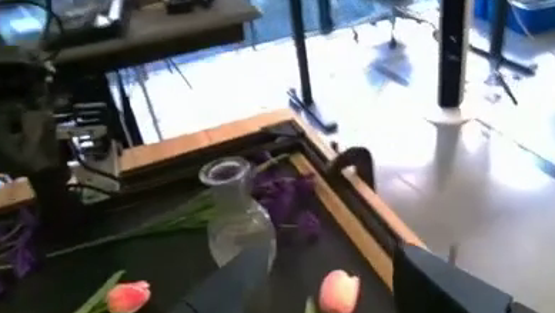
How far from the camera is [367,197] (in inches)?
23.94

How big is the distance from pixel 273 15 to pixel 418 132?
160.9 cm

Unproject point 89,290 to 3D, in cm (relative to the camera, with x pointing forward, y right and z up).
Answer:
(54.7, -22.2, -15.9)

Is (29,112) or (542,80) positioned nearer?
(29,112)

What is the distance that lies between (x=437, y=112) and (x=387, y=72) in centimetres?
71.5

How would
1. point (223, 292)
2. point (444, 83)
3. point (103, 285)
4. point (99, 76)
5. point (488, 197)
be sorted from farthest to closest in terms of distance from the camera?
point (444, 83) → point (488, 197) → point (99, 76) → point (103, 285) → point (223, 292)

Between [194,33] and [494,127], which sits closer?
[194,33]

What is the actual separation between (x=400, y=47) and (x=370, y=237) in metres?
3.40

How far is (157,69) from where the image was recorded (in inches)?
145.33

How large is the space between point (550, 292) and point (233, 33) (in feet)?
4.62

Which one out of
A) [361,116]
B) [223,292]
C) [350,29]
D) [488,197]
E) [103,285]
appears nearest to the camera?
[223,292]

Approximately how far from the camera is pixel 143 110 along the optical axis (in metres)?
3.09

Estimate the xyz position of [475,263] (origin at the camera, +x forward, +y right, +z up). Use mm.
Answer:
(1744, 771, -416)

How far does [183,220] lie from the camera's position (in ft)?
2.06

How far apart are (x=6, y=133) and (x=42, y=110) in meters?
0.04

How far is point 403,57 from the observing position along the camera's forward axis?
139.39 inches

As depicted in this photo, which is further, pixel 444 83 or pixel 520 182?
pixel 444 83

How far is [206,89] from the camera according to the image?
10.731 ft

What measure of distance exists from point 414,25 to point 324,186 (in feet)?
12.22

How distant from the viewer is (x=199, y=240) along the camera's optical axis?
1.970 feet

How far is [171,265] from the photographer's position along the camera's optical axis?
56.7 centimetres

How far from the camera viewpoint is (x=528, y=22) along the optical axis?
137.19 inches

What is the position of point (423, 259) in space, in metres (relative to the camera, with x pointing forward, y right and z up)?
(0.091, 0.029, -0.021)
